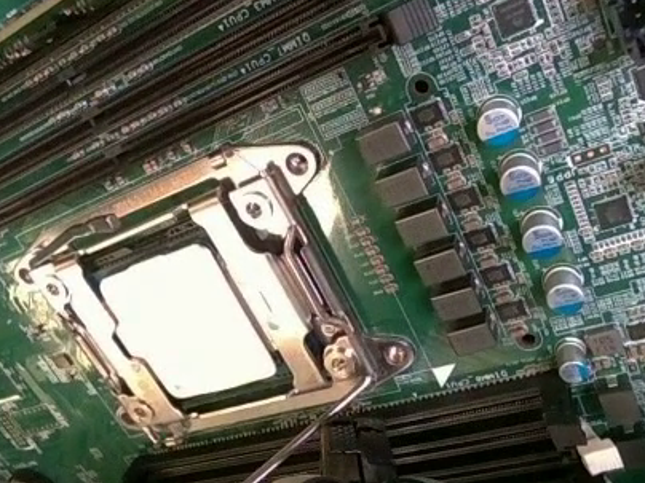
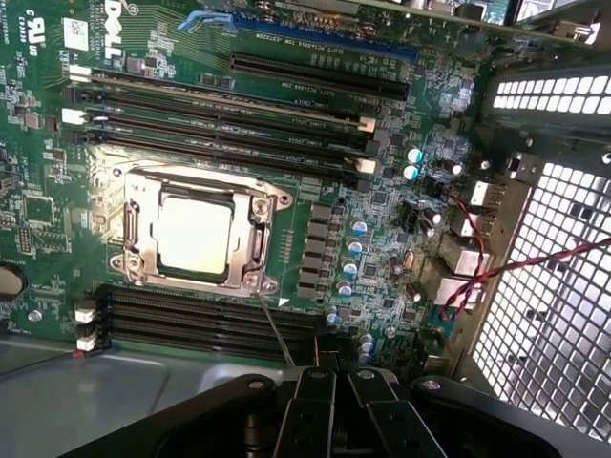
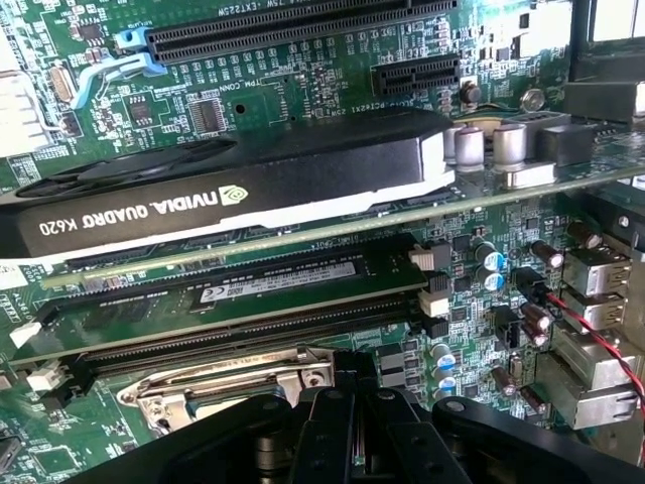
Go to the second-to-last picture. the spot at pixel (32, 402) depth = 8.0 in
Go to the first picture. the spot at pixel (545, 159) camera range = 5.2 in
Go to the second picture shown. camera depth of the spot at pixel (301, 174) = 8.1 in
